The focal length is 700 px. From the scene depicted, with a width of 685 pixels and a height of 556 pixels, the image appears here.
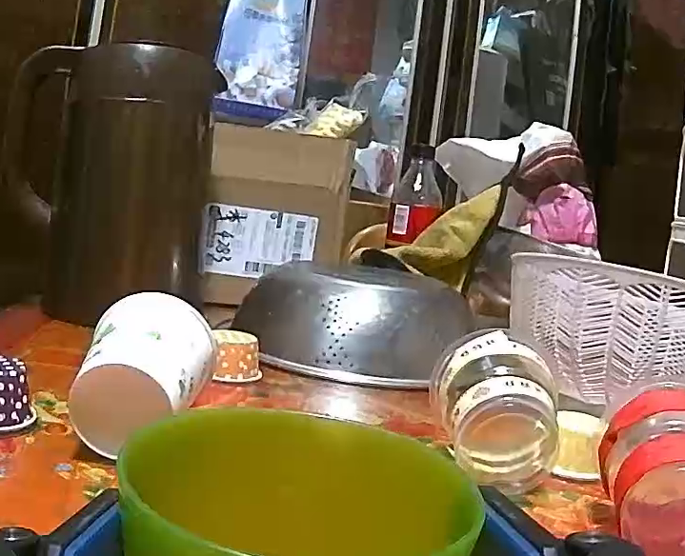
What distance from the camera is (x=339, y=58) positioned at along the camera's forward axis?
1.255 m

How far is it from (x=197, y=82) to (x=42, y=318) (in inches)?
10.27

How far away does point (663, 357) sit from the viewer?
1.412ft

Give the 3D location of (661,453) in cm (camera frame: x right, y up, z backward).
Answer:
(14.0, -7.4, -28.2)

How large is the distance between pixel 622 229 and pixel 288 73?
727 millimetres

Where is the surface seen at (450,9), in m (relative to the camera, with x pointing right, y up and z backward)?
(0.210, 0.516, -1.285)

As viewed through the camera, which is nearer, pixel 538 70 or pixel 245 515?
pixel 245 515

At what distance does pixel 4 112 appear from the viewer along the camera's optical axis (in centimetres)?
117.3

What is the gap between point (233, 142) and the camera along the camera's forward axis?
751mm

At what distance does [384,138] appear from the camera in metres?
1.299

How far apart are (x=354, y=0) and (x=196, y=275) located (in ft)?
2.612

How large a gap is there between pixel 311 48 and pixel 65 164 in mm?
725

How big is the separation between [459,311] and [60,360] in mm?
332

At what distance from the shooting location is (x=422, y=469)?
141 mm

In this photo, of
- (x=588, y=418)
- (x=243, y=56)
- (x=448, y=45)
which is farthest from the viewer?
(x=448, y=45)

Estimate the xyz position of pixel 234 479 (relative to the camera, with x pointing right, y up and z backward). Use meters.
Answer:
(-0.023, -0.044, -0.149)

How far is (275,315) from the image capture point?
0.585 m

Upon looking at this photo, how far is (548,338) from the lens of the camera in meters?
0.487

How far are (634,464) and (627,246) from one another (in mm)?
1186

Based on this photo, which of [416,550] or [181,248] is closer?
[416,550]

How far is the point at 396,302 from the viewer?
0.580 metres

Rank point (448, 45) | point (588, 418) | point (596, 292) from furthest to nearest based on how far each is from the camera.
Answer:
1. point (448, 45)
2. point (596, 292)
3. point (588, 418)

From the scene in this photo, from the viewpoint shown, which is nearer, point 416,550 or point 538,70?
point 416,550
